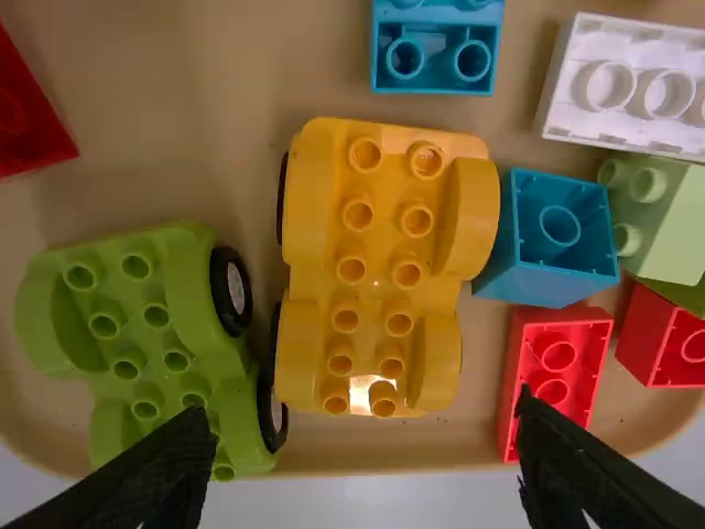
1. From where this photo was taken, how far away is the surface at 443,465? (in centimeters) Reply in plain English.
The surface at 443,465 sits 17.1cm from the camera.
2. Guess how far the surface at 218,257 is from the lens. (in centimeters) Reply in plain English.
The camera depth at the surface at 218,257 is 12.6cm.
3. Find the distance between the surface at 295,323 and the camera. (in centimeters) Reply in plain English.
Relative to the camera, the surface at 295,323 sits at a depth of 12.8cm.
4. Roughly how far is the surface at 415,335 from the surface at 295,323 in the actual scene? (in centimeters) Reply in plain English.
A string stretched from the surface at 415,335 to the surface at 295,323 would measure 3.7cm.
5. Camera distance of the surface at 412,267? (in centimeters) Reply in plain English.
From the lens, the surface at 412,267 is about 12.7cm away.
6. What's the depth to the surface at 415,335? (in centimeters) Reply in plain English.
The surface at 415,335 is at a depth of 13.5cm.
7. Camera-to-surface at 567,444 range? (in centimeters) Reply in plain English.
Seen from the camera, the surface at 567,444 lies at a depth of 7.1cm.
